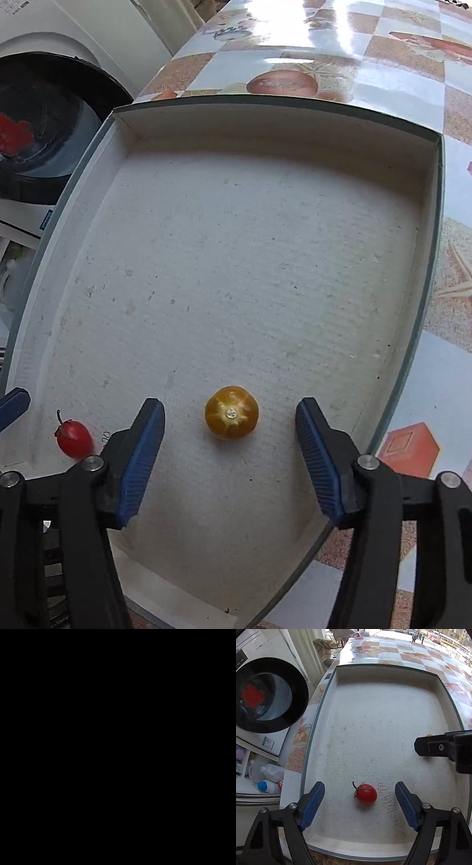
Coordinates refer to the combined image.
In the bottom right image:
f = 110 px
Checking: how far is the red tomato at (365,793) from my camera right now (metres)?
approx. 0.107 m
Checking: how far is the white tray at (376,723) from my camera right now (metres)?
approx. 0.156 m
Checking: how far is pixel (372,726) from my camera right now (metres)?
approx. 0.155 m
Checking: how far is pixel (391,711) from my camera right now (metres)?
approx. 0.160 m
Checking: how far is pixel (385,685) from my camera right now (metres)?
approx. 0.184 m
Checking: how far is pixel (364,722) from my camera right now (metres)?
approx. 0.159 m
